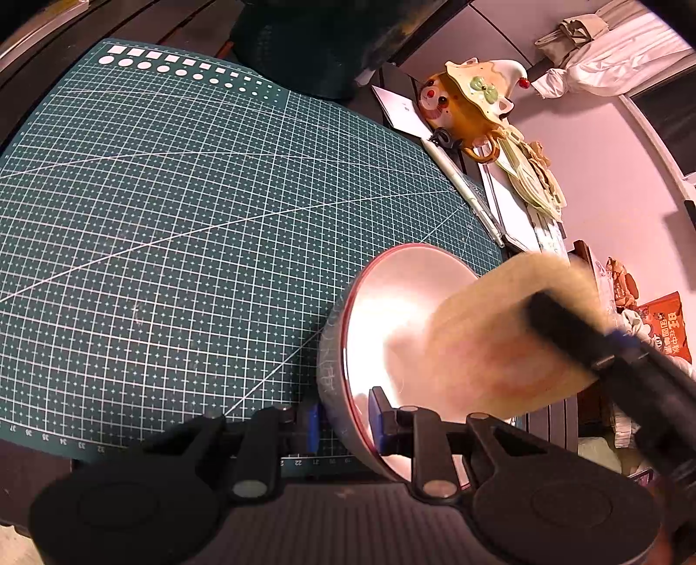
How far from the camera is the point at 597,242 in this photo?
1.00 meters

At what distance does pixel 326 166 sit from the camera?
228mm

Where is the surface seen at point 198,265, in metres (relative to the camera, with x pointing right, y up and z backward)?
(-0.080, 0.022, -0.158)

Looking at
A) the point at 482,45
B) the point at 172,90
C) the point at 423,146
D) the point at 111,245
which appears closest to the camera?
the point at 111,245

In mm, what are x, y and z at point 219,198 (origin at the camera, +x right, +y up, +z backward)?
(-77, 65, -174)

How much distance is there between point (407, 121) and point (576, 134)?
51.78 inches

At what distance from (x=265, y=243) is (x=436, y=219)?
0.17 m

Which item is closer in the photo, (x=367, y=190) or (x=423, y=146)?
(x=367, y=190)

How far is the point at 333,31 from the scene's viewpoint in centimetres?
16.3

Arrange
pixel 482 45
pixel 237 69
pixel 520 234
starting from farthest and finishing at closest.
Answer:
1. pixel 482 45
2. pixel 520 234
3. pixel 237 69

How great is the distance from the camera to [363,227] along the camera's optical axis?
0.752 ft

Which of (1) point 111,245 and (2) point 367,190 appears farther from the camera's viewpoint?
(2) point 367,190

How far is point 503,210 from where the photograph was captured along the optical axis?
0.37 meters

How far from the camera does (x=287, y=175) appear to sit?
0.21 metres

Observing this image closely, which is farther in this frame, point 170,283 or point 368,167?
point 368,167

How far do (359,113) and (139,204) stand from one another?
222 mm

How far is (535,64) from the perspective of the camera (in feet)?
3.35

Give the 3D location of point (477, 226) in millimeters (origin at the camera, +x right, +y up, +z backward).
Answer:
(140, 88, -323)

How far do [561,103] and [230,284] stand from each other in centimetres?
167.7

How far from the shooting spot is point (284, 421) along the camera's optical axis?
88 millimetres

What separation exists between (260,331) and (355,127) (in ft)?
0.67

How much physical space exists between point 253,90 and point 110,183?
0.460 ft

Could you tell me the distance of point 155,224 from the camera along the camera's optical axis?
14.9cm
